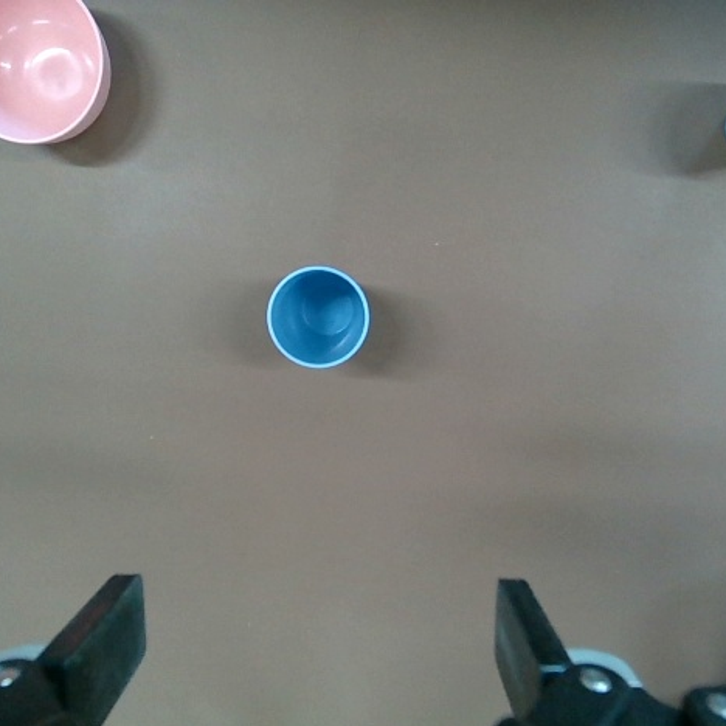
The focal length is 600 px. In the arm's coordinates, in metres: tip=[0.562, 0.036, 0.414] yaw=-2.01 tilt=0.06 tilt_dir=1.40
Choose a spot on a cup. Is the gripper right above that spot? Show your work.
Cup: pixel (318, 306)
Spot straight below the gripper: (376, 379)
Offset right in the image ≈ -0.053 m
Offset up in the image ≈ 0.070 m
Image right, in the arm's axes = (cos(yaw), sin(yaw)) = (cos(-2.01), sin(-2.01)) = (-0.425, -0.905)
Image up, in the arm's axes = (-sin(yaw), cos(yaw)) = (0.905, -0.425)
Move = offset right × image right + offset up × image up = -0.053 × (-0.425, -0.905) + 0.070 × (0.905, -0.425) = (0.086, 0.018) m
Target = tip + move = (0.562, 0.036) + (0.086, 0.018) = (0.648, 0.054) m
Distance to move = √(0.086² + 0.018²) = 0.088 m
Lined up (within 0.02 m)? 0.088 ≥ 0.02, so no
